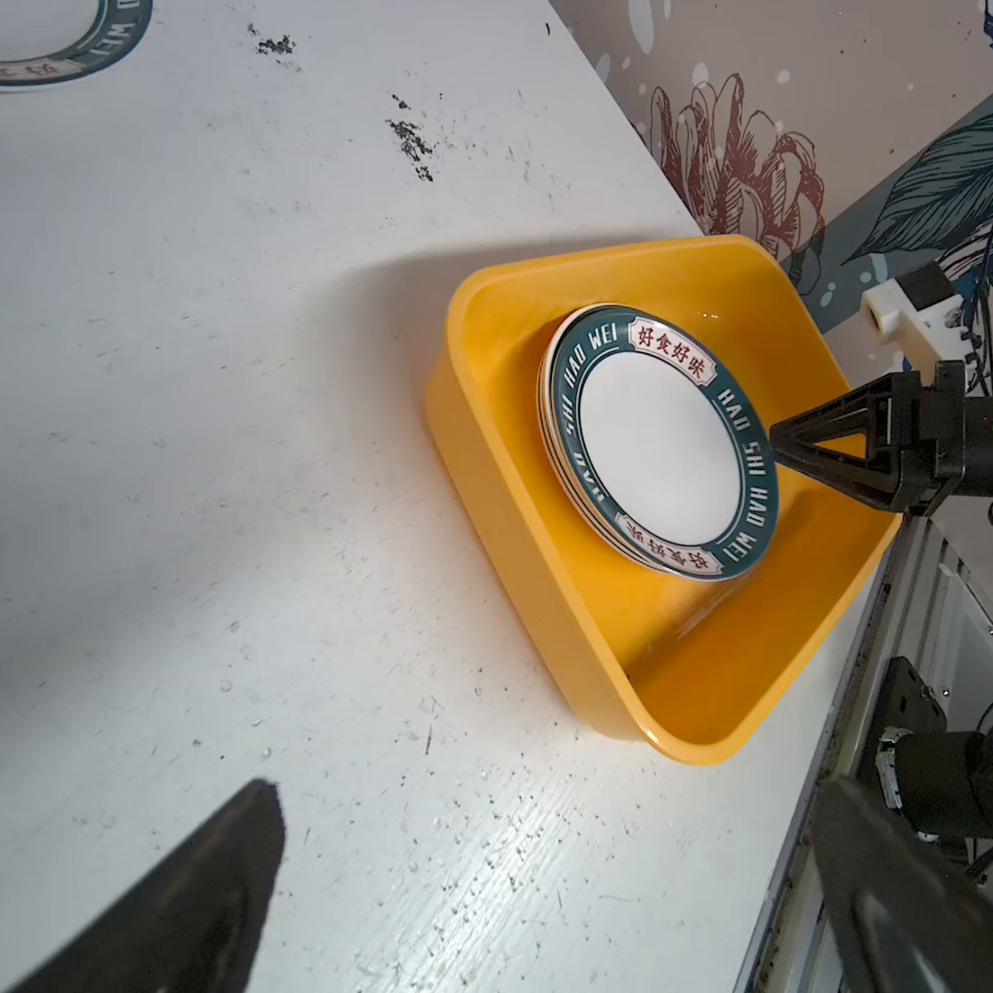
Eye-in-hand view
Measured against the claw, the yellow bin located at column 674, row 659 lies right.
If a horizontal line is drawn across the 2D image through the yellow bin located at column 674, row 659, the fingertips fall below it.
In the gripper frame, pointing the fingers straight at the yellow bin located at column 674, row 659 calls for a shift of 8.2 cm right and 15.6 cm down.
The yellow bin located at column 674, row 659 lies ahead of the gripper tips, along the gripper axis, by 19.9 cm.
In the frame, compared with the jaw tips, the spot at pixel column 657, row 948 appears lower.
